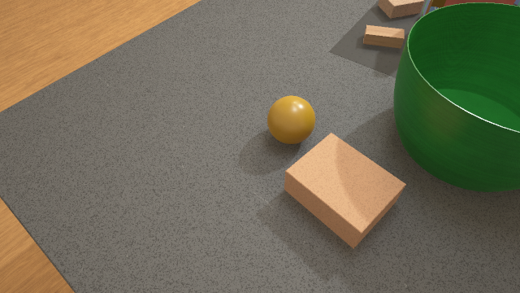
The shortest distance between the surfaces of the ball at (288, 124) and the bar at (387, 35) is 0.23 metres.
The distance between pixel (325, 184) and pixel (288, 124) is 0.09 metres.
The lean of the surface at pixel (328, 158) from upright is 90°.
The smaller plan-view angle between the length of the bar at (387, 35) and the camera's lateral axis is 14°.
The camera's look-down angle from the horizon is 52°.
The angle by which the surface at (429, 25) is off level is 88°.
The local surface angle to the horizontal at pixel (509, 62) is 78°.
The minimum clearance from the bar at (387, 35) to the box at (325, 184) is 0.27 metres.
